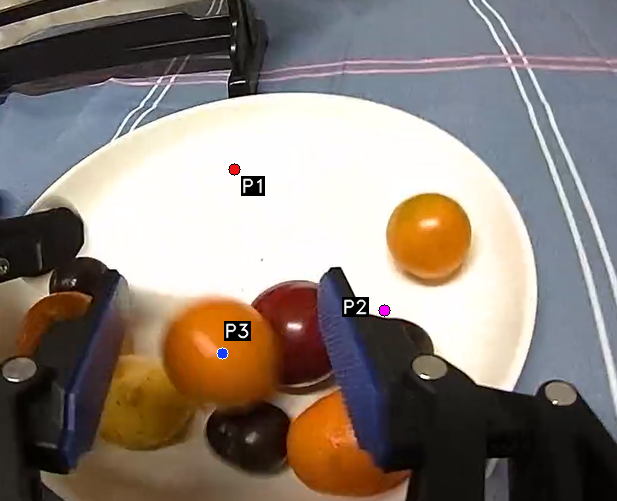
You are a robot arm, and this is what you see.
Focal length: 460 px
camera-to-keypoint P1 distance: 271 mm
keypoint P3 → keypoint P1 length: 160 mm
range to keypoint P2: 204 mm
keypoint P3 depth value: 134 mm
